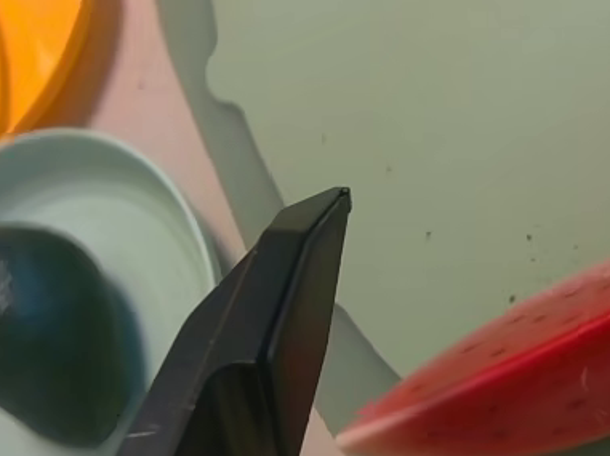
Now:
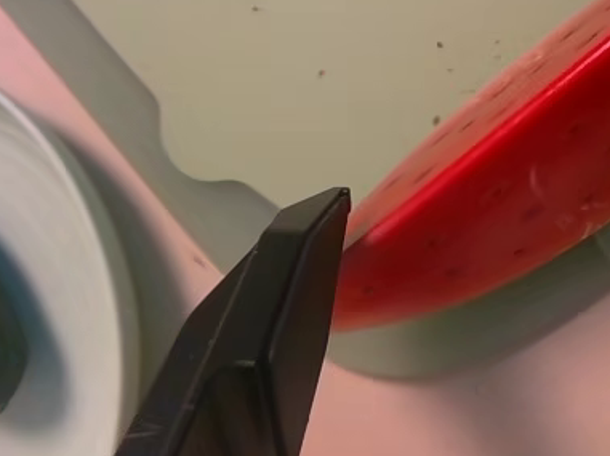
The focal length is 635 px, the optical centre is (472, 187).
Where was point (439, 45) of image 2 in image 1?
[528, 237]
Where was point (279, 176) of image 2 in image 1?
[372, 312]
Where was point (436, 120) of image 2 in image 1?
[512, 299]
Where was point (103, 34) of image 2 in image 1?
[265, 164]
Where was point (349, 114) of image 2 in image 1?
[443, 276]
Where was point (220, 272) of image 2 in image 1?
hidden
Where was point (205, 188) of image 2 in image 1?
hidden
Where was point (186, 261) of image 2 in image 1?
hidden
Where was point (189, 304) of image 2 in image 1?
hidden
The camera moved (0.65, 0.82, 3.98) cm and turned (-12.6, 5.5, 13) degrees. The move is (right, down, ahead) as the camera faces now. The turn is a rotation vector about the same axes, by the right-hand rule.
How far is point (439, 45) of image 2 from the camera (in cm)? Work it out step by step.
Same point in image 1: (528, 237)
Lens distortion: small
Corrected for the turn = (528, 237) rotated by (12.6, -5.5, -13) degrees = (461, 91)
Parallax in y = 91 - 45 = 46 px
Pixels from centre = 91 - 187 = -96 px
Depth = (focal length * move down - pixels from centre * move ahead) / parallax = (635 * 0.82 - (-96) * 3.98) / 46 = (520.7 - (-382.08)) / 46 = 902.78 / 46 = 19.6 cm
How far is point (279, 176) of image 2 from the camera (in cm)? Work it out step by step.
Same point in image 1: (372, 312)
Lens distortion: small
Corrected for the turn = (372, 312) rotated by (12.6, -5.5, -13) degrees = (327, 199)
Parallax in x = 327 - 279 = 48 px
Pixels from centre = 327 - 472 = -145 px
Depth = (focal length * move right - pixels from centre * move ahead) / parallax = (635 * 0.65 - (-145) * 3.98) / 48 = (412.75 - (-577.1)) / 48 = 989.85 / 48 = 20.6 cm
